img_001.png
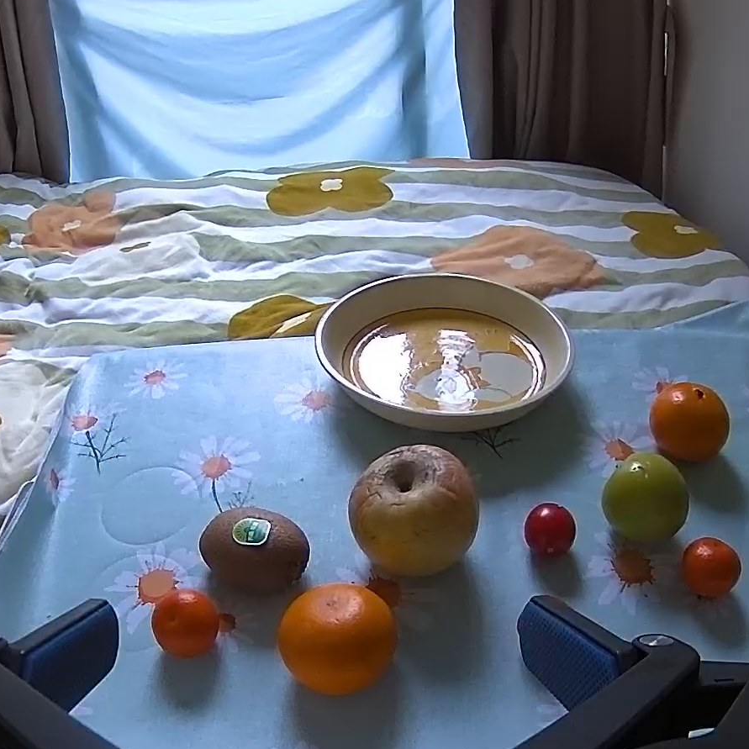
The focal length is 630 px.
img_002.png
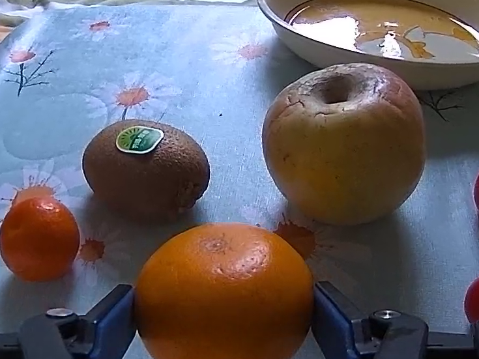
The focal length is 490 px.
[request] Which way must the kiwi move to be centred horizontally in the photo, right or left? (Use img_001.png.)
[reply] right
